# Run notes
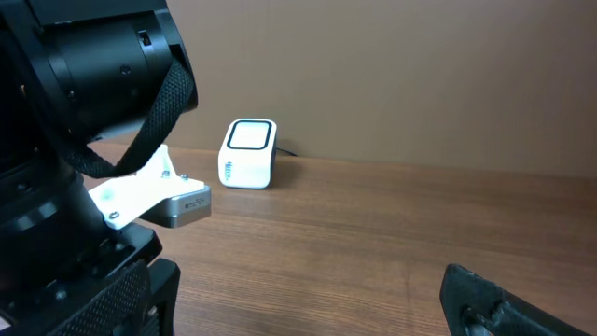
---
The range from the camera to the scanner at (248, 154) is 50.6 cm.
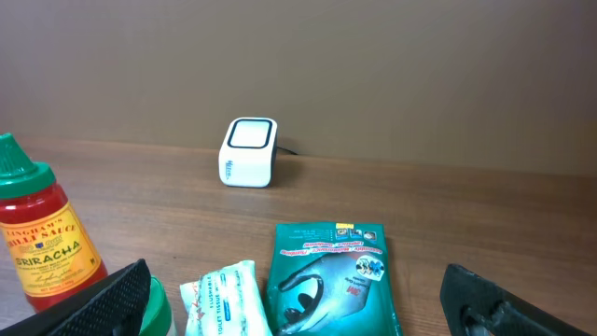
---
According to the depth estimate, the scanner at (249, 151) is 50.6 cm from the camera.
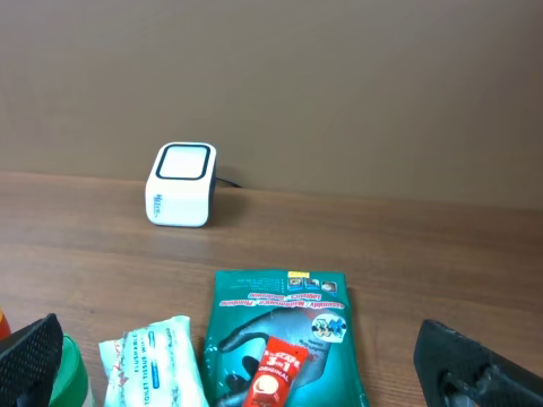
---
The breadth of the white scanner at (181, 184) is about 9.5 cm.
